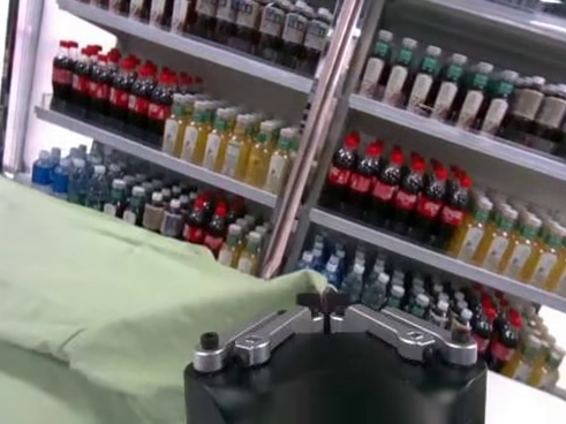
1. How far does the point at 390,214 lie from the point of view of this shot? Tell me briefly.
Close to 1.13 meters.
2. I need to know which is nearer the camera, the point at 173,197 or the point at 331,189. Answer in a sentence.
The closer one is the point at 331,189.
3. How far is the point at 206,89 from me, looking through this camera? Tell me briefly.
Close to 1.50 meters.
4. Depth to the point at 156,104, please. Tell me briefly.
Estimated at 1.23 meters.
